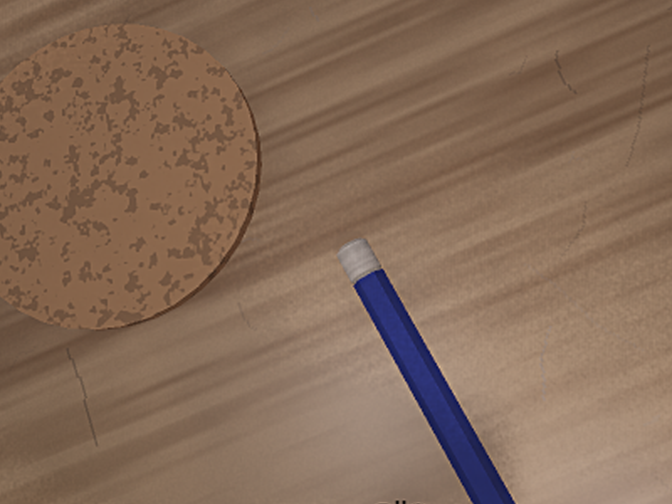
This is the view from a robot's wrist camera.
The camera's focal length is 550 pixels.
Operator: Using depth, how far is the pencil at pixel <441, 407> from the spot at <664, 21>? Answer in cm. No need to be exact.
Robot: roughly 13 cm
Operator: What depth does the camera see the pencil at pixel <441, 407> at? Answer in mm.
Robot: roughly 140 mm
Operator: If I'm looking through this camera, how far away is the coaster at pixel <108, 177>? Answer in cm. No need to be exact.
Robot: roughly 18 cm
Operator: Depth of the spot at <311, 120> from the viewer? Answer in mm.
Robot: roughly 170 mm
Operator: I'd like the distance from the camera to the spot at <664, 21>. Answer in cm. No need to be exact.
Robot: roughly 15 cm
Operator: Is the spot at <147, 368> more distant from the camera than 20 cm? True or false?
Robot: false
